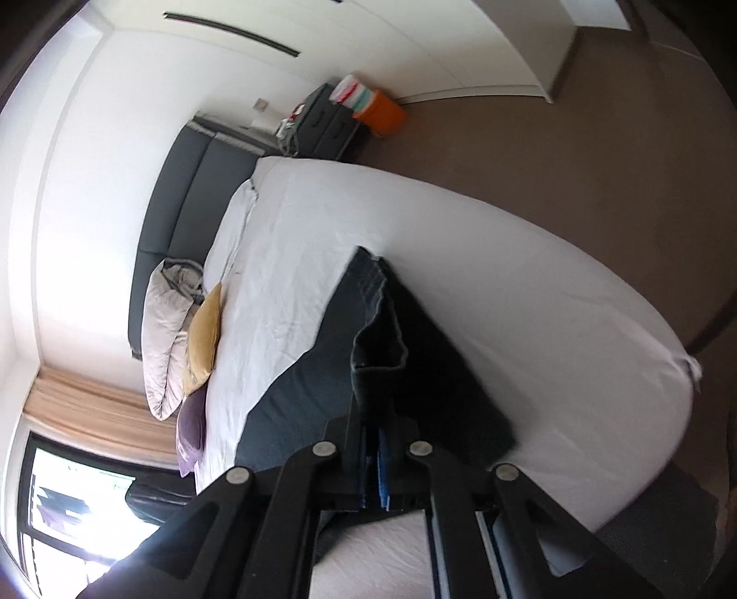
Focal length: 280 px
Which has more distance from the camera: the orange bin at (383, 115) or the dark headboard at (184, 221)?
the dark headboard
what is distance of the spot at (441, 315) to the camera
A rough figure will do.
17 cm
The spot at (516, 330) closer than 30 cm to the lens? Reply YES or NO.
YES
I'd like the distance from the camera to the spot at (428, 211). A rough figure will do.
21 cm
